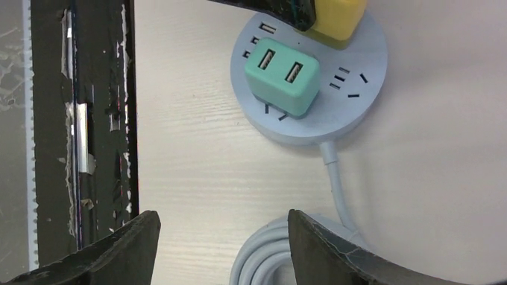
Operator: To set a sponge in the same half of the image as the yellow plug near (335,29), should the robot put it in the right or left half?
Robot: Right.
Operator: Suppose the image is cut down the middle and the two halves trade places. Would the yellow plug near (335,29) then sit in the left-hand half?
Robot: Yes.
